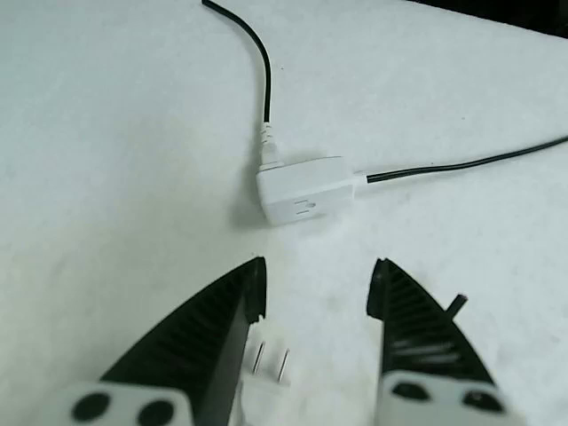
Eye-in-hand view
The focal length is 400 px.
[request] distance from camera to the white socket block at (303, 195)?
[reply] 8.5 in.
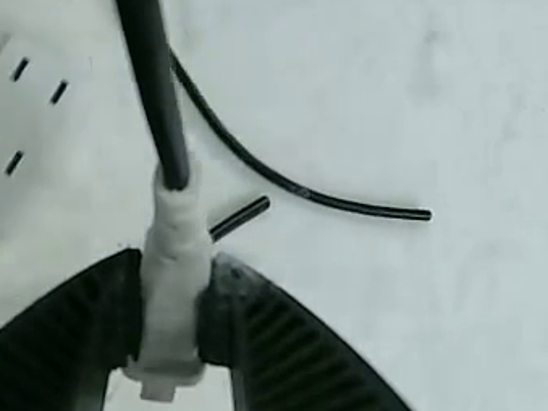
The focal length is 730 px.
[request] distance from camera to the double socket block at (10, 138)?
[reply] 7.5 in.
